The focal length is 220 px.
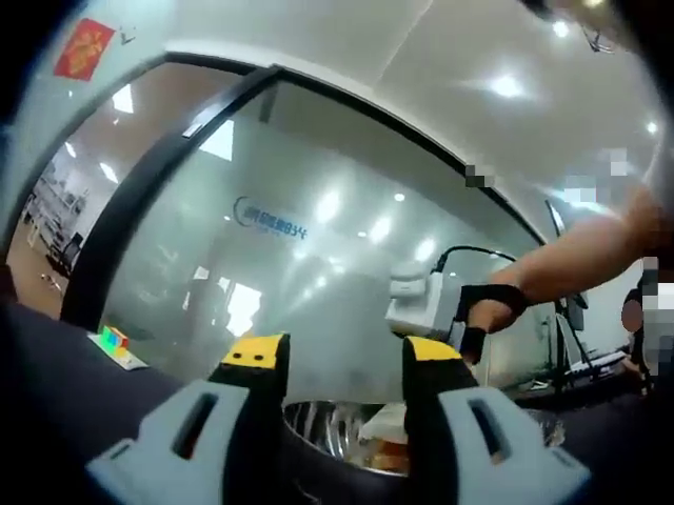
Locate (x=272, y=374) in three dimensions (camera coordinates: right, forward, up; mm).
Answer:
(-27, 72, -48)

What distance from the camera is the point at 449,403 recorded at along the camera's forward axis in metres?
0.05

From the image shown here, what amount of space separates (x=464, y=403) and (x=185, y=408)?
0.293ft

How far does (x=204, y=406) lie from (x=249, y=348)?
38 millimetres

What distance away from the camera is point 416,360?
82 millimetres

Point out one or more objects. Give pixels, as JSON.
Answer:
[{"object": "small coloured cube", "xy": [113, 339]}, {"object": "dark table", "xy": [54, 379]}, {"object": "metal bowl", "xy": [337, 426]}, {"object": "wall panel", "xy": [316, 284]}]

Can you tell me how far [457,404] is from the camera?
5.2 centimetres

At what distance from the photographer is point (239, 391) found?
0.191ft

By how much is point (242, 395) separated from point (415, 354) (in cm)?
7.1

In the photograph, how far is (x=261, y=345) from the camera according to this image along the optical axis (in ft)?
0.30

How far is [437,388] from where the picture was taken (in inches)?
2.46

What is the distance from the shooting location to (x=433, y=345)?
0.09 meters

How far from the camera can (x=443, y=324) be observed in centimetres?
18.5

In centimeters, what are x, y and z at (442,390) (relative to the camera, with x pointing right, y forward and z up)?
(3.5, 6.1, -5.0)

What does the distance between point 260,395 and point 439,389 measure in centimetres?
6.2
